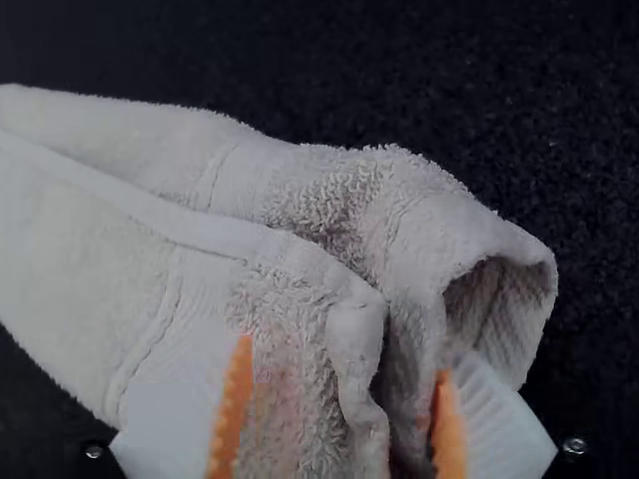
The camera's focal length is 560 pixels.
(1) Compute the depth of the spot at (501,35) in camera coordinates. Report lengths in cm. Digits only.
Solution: 14.1
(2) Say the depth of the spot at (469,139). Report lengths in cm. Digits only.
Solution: 13.5
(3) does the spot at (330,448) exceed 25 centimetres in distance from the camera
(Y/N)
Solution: N.
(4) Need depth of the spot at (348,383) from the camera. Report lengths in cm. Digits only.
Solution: 10.9
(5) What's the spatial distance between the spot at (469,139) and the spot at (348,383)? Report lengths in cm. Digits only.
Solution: 6.9
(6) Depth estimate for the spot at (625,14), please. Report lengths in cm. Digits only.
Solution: 12.3
